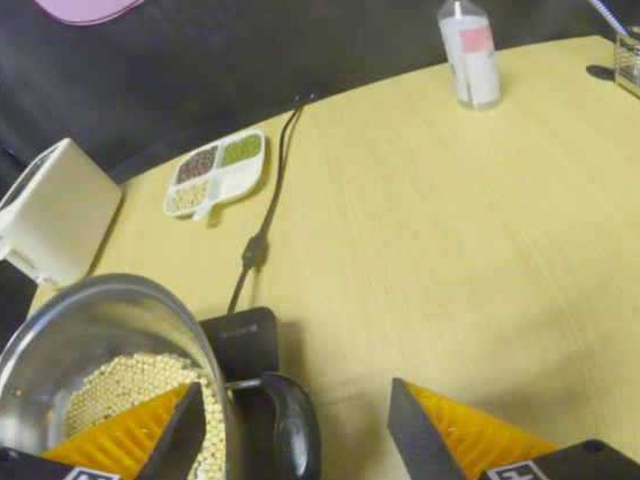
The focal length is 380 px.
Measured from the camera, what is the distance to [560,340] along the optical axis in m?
0.233

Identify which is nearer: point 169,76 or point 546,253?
point 546,253

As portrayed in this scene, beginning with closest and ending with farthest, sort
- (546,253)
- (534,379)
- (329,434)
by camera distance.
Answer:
(534,379) → (329,434) → (546,253)

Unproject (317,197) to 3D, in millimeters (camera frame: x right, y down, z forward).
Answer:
(-3, -56, 430)

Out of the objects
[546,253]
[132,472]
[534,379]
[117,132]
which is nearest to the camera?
[132,472]

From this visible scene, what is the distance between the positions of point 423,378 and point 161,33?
0.615 meters

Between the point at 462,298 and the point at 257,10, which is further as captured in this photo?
the point at 257,10

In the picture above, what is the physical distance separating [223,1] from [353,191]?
1.244ft

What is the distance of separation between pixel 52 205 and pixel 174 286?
0.239 m

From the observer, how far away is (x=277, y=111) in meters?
0.617

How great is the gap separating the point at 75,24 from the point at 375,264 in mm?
612

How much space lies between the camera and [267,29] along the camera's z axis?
1.579 ft

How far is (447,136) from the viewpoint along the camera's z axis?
426 mm

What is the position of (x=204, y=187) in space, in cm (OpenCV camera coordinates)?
(-16.1, -8.4, 49.7)

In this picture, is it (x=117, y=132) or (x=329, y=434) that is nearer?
(x=329, y=434)

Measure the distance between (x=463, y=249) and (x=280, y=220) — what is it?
20.9 centimetres

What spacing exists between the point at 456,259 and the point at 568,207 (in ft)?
0.436

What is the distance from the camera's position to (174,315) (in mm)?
224

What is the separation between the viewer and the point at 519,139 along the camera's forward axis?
1.252ft

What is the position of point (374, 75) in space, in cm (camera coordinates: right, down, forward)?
(9.7, -31.6, 57.2)

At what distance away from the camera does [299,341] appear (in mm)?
315

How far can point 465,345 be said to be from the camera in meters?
0.262

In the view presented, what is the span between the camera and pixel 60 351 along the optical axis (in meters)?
0.260
